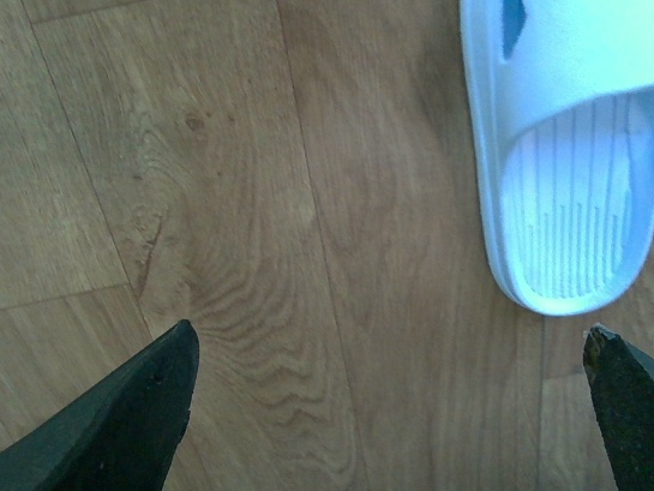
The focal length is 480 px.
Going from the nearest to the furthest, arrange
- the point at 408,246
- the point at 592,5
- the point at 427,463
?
the point at 592,5 → the point at 408,246 → the point at 427,463

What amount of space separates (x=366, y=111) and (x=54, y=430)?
7.58 inches

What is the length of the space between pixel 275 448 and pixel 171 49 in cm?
25.0

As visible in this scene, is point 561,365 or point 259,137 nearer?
point 259,137

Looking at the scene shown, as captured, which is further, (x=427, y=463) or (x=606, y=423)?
(x=427, y=463)

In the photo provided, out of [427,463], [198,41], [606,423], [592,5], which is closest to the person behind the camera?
[606,423]

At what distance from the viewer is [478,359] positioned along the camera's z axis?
0.296m

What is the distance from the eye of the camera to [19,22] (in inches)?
8.24

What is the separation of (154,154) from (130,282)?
7.5 cm

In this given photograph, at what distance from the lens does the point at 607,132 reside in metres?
0.218

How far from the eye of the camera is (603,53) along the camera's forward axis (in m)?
0.165

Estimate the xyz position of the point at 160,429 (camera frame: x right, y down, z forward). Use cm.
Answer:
(-2.9, 3.2, 8.5)

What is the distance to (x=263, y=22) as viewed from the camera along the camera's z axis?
0.211m

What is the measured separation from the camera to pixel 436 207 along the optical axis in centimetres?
25.2

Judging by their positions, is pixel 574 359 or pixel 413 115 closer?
pixel 413 115

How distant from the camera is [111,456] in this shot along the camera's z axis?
0.071 m

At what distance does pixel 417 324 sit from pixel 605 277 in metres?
0.105

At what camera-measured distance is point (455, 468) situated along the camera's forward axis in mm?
338

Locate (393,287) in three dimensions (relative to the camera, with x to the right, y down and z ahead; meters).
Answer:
(0.038, 0.024, 0.272)

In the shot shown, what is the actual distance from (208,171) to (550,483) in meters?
0.328

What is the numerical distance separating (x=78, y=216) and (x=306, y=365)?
0.496 feet

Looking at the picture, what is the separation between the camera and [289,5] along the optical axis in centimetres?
20.9

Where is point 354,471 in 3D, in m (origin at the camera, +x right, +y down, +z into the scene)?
(0.019, 0.157, 0.334)
